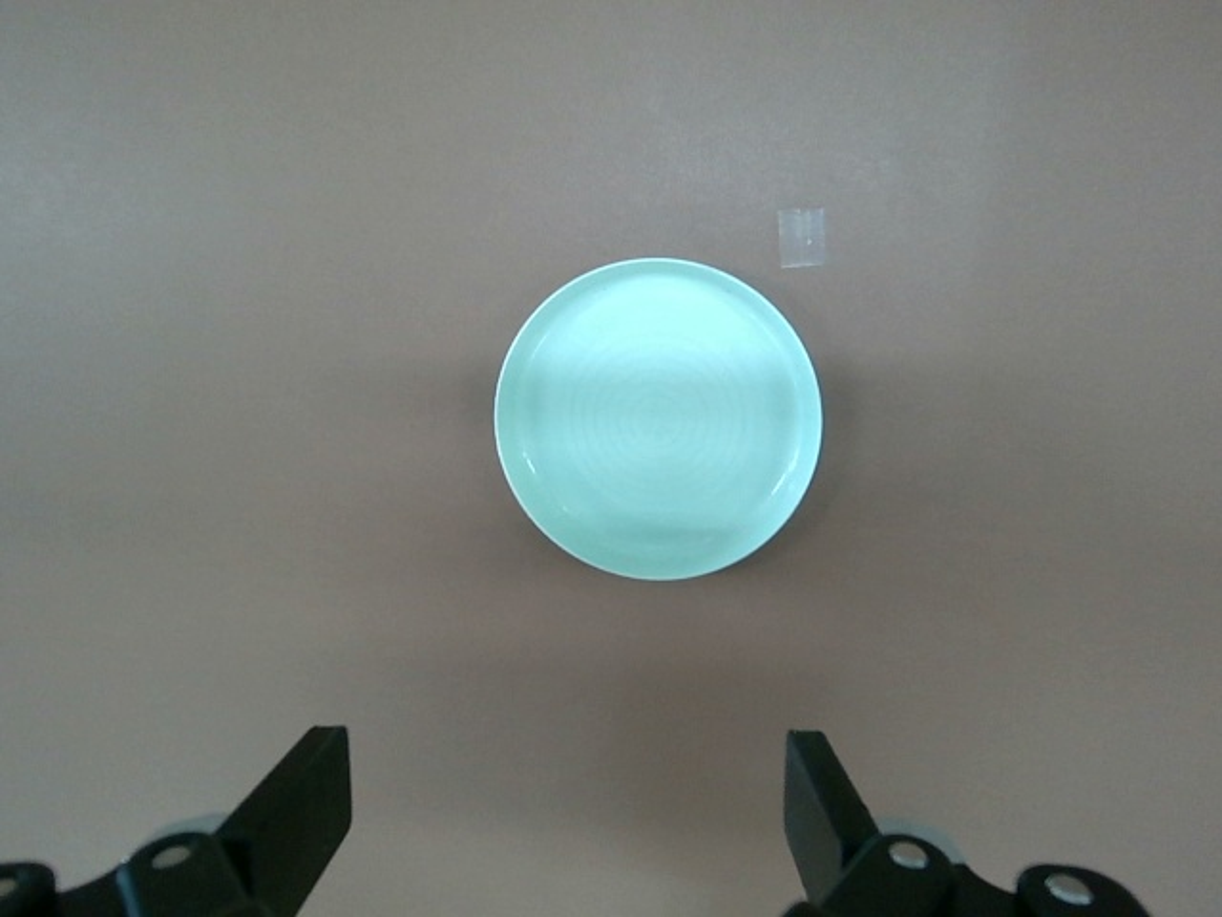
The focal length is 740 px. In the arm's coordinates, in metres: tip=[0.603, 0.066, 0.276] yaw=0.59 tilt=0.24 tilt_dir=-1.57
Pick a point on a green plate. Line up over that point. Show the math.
Green plate: pixel (659, 421)
Spot straight below the gripper: (663, 435)
Gap right in the picture ≈ -0.002 m
Gap up in the picture ≈ 0.008 m
Picture right, in the arm's axes = (cos(yaw), sin(yaw)) = (cos(0.59), sin(0.59)) = (0.831, 0.556)
Picture up, in the arm's axes = (-sin(yaw), cos(yaw)) = (-0.556, 0.831)
Move = gap right * picture right + gap up * picture up = -0.002 * (0.831, 0.556) + 0.008 * (-0.556, 0.831) = (-0.006, 0.006) m
New position = tip + move = (0.603, 0.066) + (-0.006, 0.006) = (0.597, 0.072) m
Length of the move = sqrt((-0.006)^2 + 0.006^2) = 0.008 m
Lined up before moving (within 0.02 m)? 0.008 < 0.02, so yes
